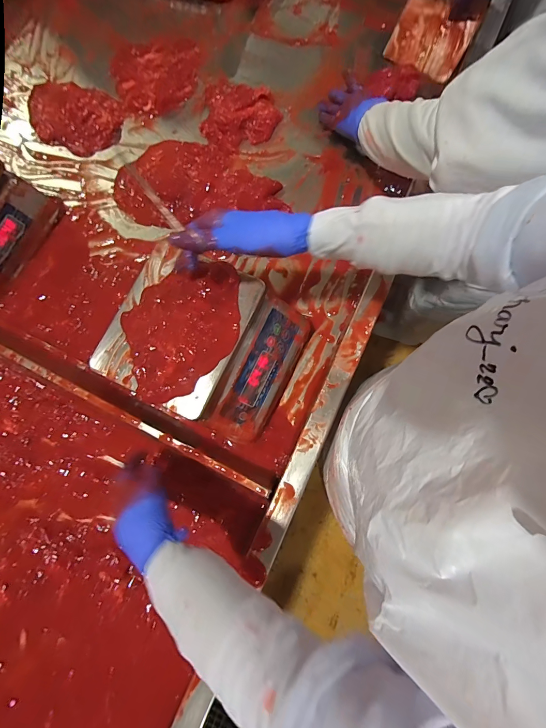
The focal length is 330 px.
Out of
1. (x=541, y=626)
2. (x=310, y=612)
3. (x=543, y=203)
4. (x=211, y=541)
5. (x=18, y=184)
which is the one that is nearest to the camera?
(x=541, y=626)

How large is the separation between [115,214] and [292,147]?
15.19 inches

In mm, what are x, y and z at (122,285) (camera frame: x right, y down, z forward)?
(-292, -153, 634)

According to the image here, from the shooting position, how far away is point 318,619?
1095 mm

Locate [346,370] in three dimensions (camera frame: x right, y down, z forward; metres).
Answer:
(0.118, 0.011, 0.527)

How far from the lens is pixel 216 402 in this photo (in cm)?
47.1

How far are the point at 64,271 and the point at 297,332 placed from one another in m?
0.47

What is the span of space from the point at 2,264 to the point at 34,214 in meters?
0.11

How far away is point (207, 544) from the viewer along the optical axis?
497 millimetres

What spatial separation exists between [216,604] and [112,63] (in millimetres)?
1048

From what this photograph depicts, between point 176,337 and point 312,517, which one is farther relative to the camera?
point 312,517

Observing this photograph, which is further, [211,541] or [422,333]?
[422,333]

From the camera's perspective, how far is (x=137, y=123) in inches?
27.53

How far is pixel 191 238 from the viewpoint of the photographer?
13.77 inches

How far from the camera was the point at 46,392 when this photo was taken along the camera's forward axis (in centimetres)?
57.0

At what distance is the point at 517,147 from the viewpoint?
0.33 m

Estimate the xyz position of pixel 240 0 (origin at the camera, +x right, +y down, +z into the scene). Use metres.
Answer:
(-0.072, -0.811, 0.732)

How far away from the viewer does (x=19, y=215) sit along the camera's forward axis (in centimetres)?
59.8

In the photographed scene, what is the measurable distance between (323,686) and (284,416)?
0.36 m

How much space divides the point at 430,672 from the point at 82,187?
2.862 ft

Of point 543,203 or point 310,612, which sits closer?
point 543,203

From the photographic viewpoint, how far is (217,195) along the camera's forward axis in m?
0.63

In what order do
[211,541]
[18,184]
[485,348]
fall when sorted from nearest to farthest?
[485,348], [211,541], [18,184]
